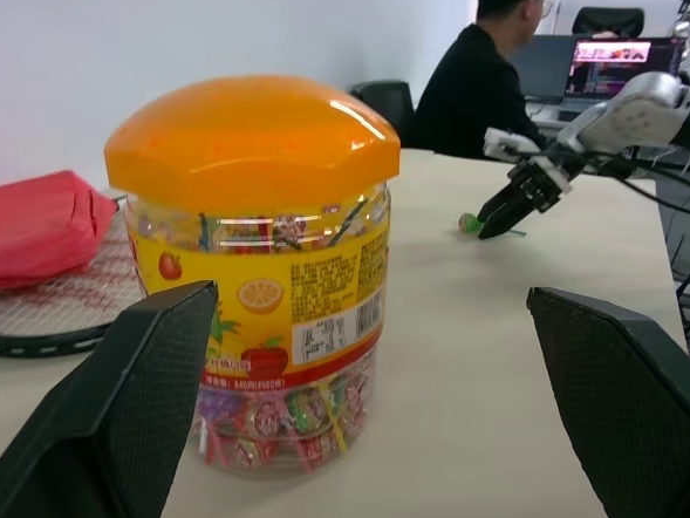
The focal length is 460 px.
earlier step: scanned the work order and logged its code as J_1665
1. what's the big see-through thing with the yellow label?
a plastic jar of wrapped candy
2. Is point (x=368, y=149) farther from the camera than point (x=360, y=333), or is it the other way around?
That's point (x=360, y=333).
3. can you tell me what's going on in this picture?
a gripper is open around a candy jar with an orange lid on a pale table, while another robot arm holds a green lollipop and a person sits near a computer screen in the background.
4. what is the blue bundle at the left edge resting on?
the bundle is actually red, not blue, and it's resting on what looks like a racket.
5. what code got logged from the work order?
J_1665
